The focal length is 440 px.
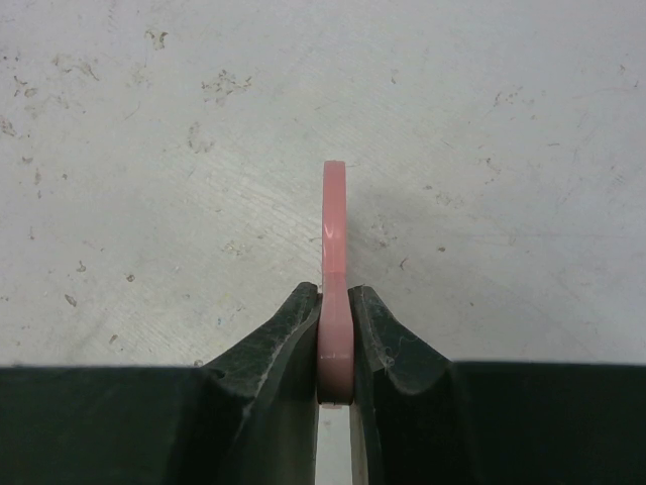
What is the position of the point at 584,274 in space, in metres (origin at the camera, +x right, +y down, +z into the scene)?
(0.182, 0.022, 0.294)

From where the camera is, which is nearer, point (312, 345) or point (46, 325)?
point (312, 345)

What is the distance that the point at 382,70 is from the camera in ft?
1.083

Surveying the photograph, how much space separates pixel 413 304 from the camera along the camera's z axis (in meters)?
0.299

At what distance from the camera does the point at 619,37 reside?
32.2cm

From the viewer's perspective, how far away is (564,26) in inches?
12.84

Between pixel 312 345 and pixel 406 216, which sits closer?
pixel 312 345

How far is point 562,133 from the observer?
312 mm

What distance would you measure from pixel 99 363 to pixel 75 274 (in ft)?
0.215

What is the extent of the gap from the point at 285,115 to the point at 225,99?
0.048 metres

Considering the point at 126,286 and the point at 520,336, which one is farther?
the point at 126,286

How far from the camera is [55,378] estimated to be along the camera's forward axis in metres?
0.033

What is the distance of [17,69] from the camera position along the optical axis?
35.0cm

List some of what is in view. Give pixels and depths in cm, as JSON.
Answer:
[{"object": "brush handle", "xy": [334, 232], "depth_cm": 17.2}]

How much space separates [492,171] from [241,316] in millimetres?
206

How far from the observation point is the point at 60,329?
1.026 feet

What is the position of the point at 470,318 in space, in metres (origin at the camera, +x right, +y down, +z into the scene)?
(0.101, 0.052, 0.295)

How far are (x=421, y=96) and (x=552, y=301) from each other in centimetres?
17.5
